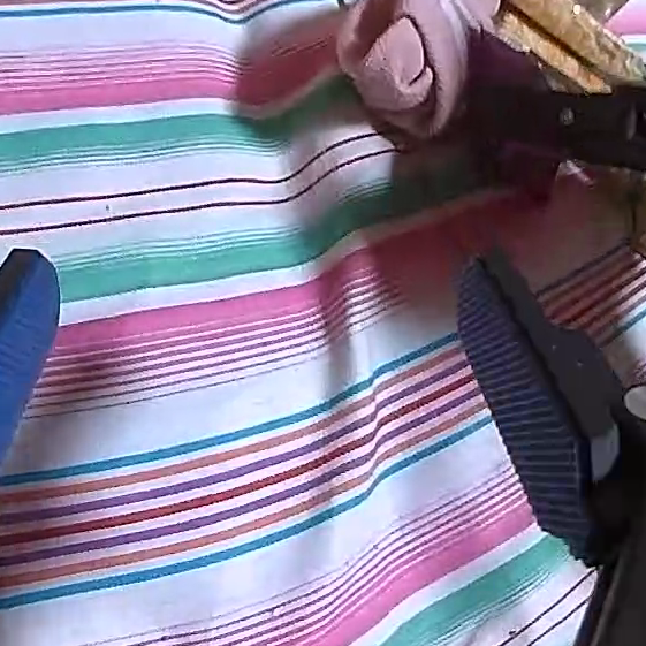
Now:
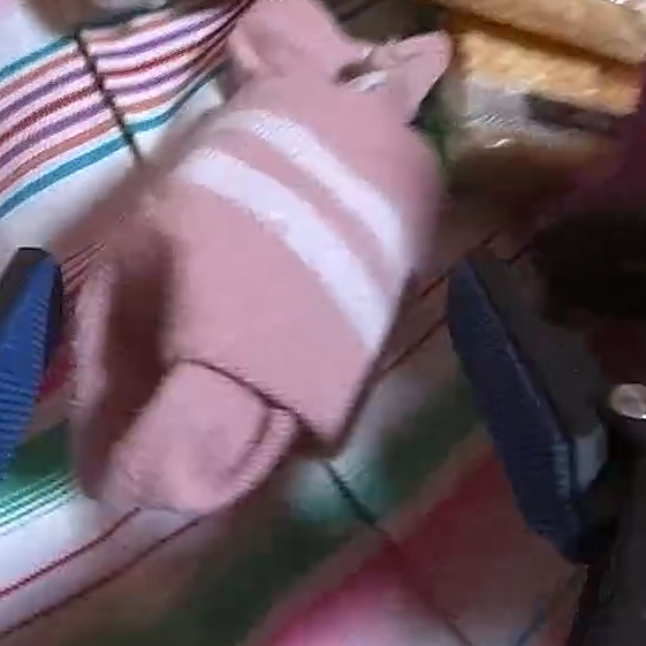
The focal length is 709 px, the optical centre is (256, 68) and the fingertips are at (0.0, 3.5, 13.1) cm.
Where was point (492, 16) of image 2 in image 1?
[521, 8]
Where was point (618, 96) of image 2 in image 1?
[591, 83]
